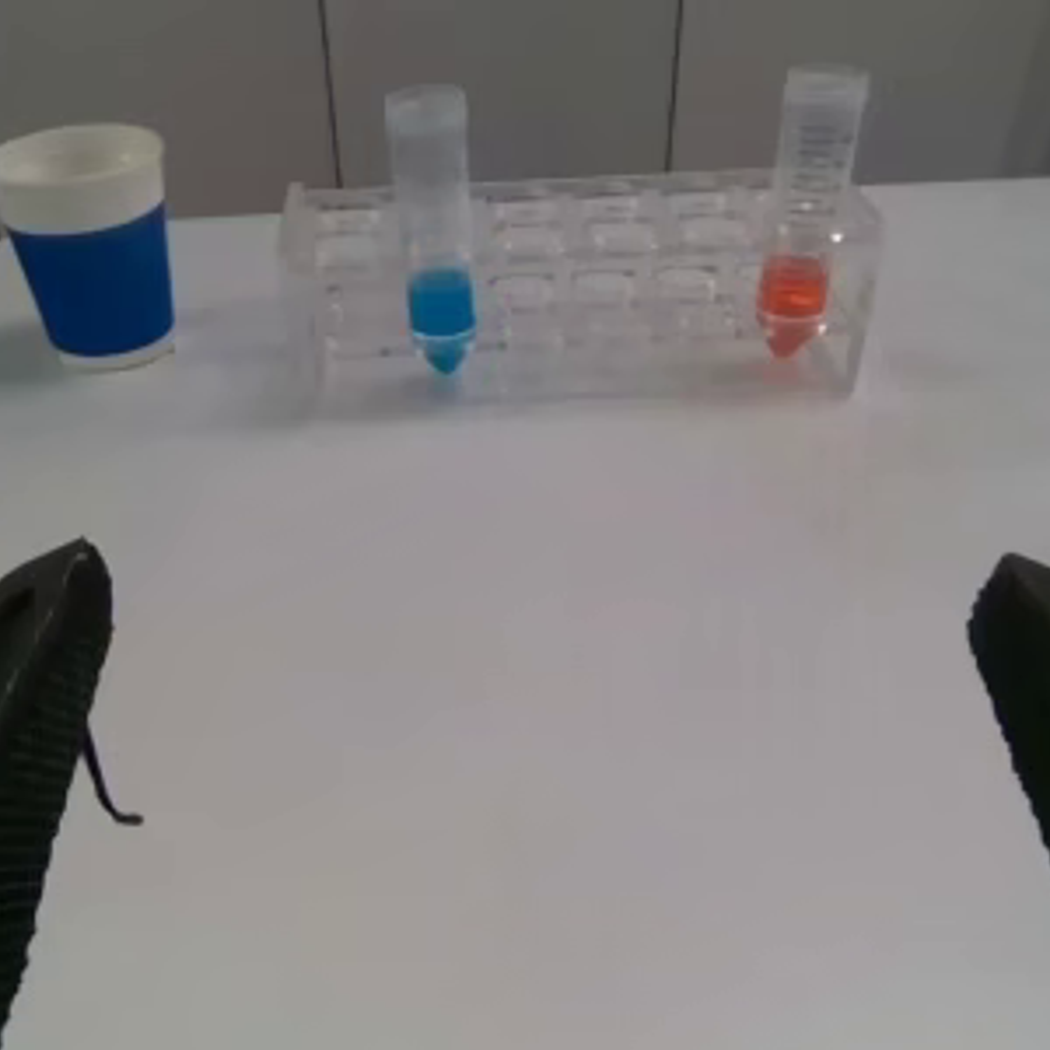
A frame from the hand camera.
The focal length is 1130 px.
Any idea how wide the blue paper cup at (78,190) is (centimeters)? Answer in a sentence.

A grasp on the blue paper cup at (78,190) requires a jaw opening of about 6.4 cm.

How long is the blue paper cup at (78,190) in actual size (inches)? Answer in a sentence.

At full length, the blue paper cup at (78,190) measures close to 4.2 in.

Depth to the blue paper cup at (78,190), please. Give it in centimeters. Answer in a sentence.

Relative to the camera, the blue paper cup at (78,190) sits at a depth of 46.4 cm.

